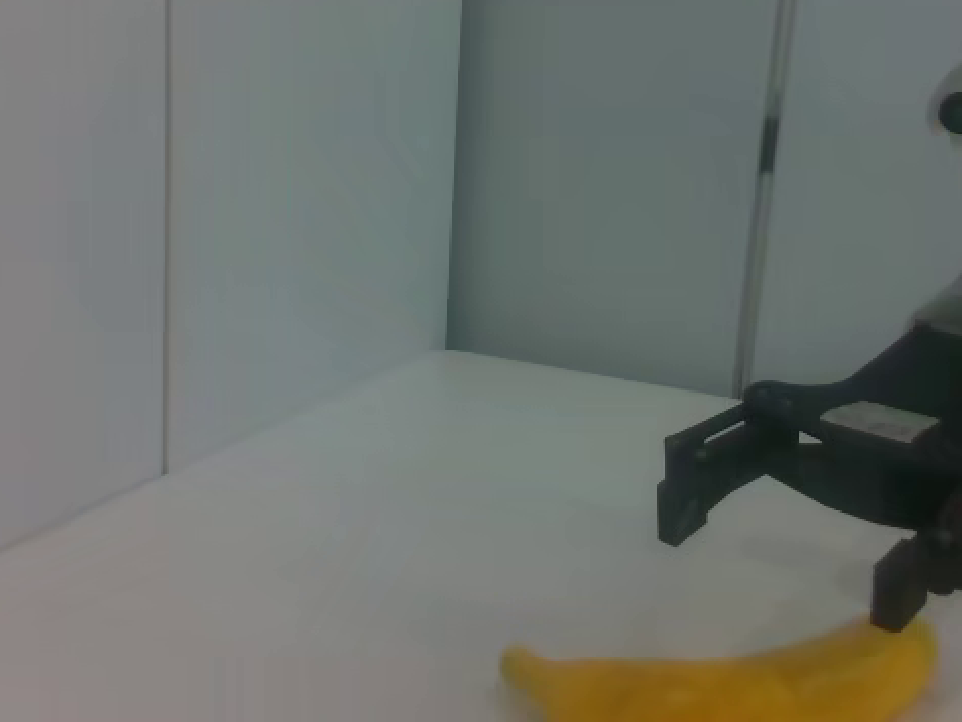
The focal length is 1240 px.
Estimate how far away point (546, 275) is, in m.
1.007
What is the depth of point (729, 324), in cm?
94.4
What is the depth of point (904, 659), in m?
0.504
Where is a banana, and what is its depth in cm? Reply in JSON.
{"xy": [735, 688], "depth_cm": 46.1}
